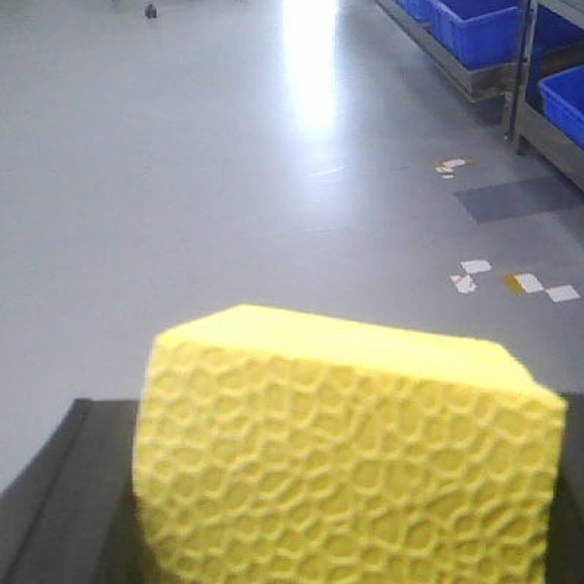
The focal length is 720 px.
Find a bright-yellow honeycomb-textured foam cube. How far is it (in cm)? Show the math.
Position in the image: (337, 470)
Endpoints: (135, 464), (556, 464)
Apparent size = 556 − 135 = 421 px
Physical size ≈ 5.2 cm
Distance from the camera = focal length × physical size / apparent size = 720 × 5.2 / 421 = 8.9 cm
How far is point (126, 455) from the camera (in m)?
0.091
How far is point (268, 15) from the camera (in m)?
3.411
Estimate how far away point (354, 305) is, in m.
1.703
